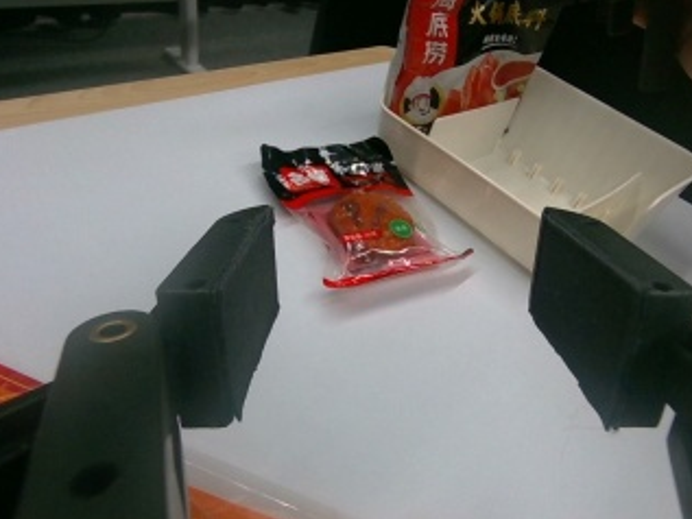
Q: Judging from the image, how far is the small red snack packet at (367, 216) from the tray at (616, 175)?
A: about 23.2 centimetres
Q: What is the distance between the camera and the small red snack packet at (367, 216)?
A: about 33.2 centimetres
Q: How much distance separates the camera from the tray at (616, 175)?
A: about 39.5 centimetres
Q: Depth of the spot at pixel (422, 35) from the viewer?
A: about 35.1 centimetres
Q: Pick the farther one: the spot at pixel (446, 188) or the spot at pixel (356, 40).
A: the spot at pixel (356, 40)
